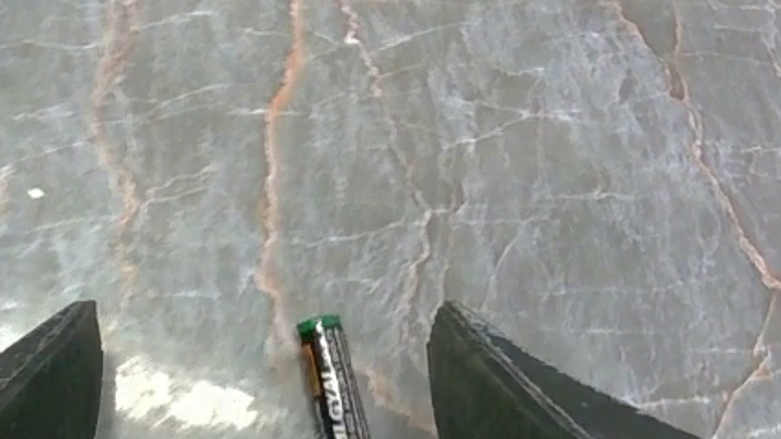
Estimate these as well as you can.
The gap between the jaw tips and the dark battery is about 3 cm.
